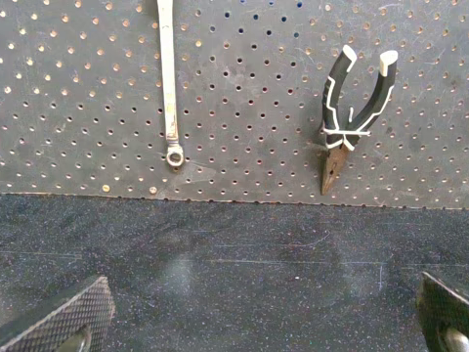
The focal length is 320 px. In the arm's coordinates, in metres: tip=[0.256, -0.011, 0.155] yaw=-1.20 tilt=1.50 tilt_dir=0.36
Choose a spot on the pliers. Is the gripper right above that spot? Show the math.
Pliers: pixel (344, 130)
Spot straight below the gripper: below the picture
Gap right in the picture: about 0.072 m
Gap up in the picture: about 0.220 m
Picture right, in the arm's axes = (cos(yaw), sin(yaw)) = (cos(-1.20), sin(-1.20)) = (0.362, -0.932)
Picture up, in the arm's axes = (-sin(yaw), cos(yaw)) = (0.932, 0.362)
Move = gap right * picture right + gap up * picture up = 0.072 * (0.362, -0.932) + 0.220 * (0.932, 0.362) = (0.231, 0.013) m
New position = tip + move = (0.256, -0.011) + (0.231, 0.013) = (0.487, 0.002) m
Distance to move = sqrt(0.231^2 + 0.013^2) = 0.231 m
Lined up (within 0.02 m)? 0.231 >= 0.02, so no
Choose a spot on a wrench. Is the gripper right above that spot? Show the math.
Wrench: pixel (175, 157)
Spot straight below the gripper: below the picture
Gap right in the picture: about -0.097 m
Gap up in the picture: about 0.239 m
Picture right, in the arm's axes = (cos(yaw), sin(yaw)) = (cos(-1.20), sin(-1.20)) = (0.362, -0.932)
Picture up, in the arm's axes = (-sin(yaw), cos(yaw)) = (0.932, 0.362)
Move = gap right * picture right + gap up * picture up = -0.097 * (0.362, -0.932) + 0.239 * (0.932, 0.362) = (0.188, 0.177) m
New position = tip + move = (0.256, -0.011) + (0.188, 0.177) = (0.444, 0.166) m
Distance to move = sqrt(0.188^2 + 0.177^2) = 0.258 m
Lined up (within 0.02 m)? 0.258 >= 0.02, so no
